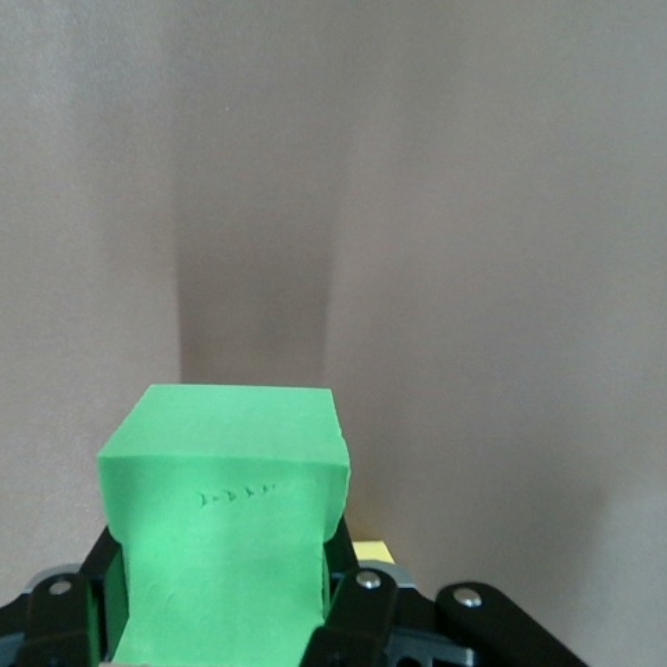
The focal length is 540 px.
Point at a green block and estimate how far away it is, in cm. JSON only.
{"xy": [224, 480], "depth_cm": 13.0}
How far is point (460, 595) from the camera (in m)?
0.106
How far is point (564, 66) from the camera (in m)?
0.223
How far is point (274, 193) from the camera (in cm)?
22.0
